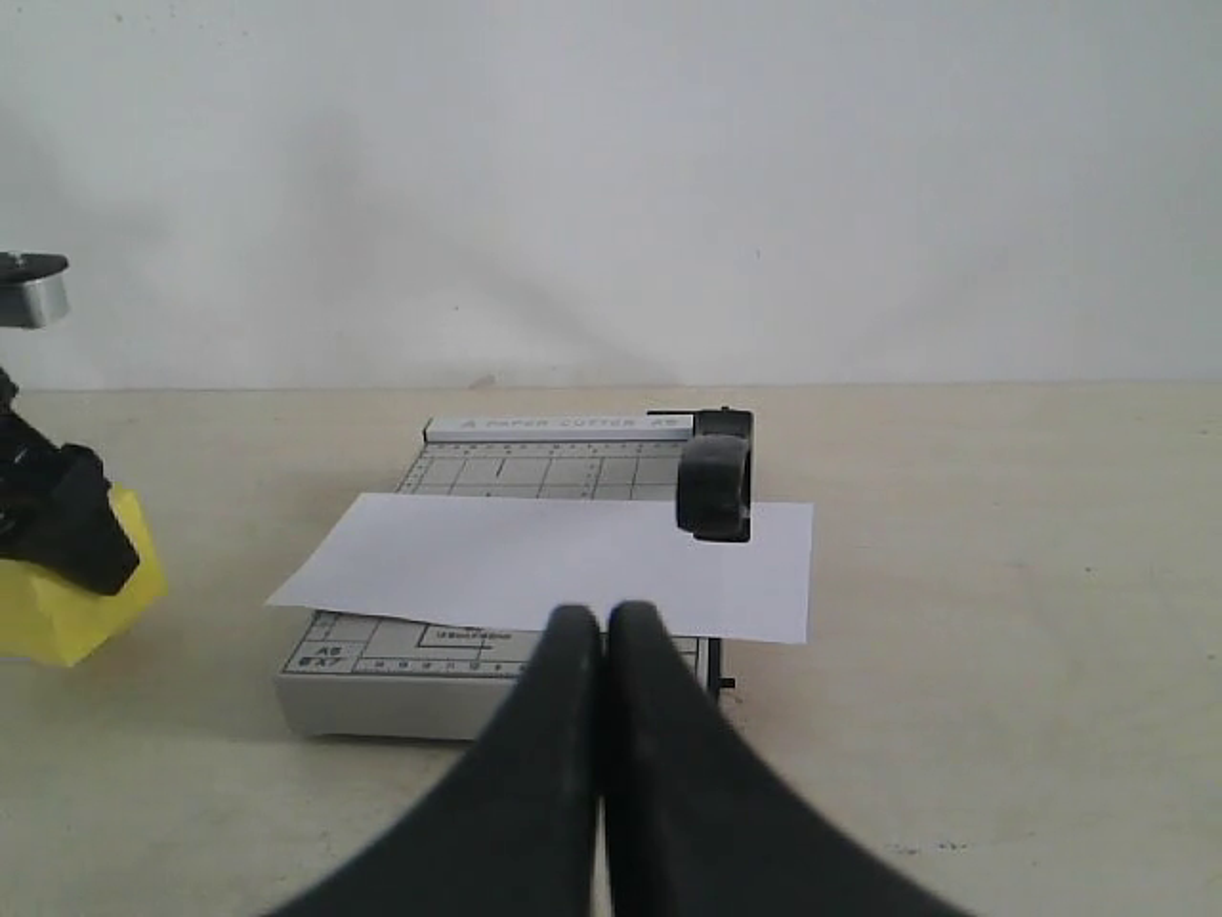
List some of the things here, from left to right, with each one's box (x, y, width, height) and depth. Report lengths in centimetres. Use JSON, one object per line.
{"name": "white paper sheet", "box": [267, 493, 546, 151], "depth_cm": 45.2}
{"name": "paper cutter", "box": [275, 413, 449, 328], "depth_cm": 38.9}

